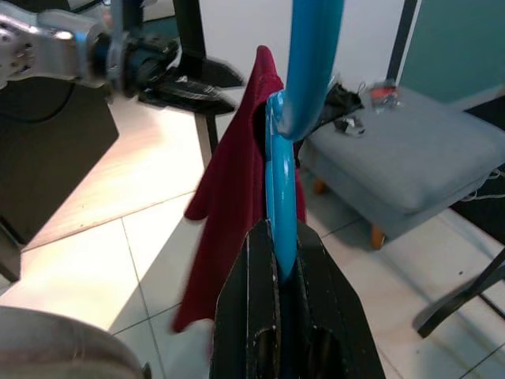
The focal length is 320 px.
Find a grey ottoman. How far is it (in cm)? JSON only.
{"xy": [424, 153], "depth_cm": 94.4}
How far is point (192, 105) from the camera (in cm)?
29.5
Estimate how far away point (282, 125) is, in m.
0.075
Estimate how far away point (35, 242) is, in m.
1.214
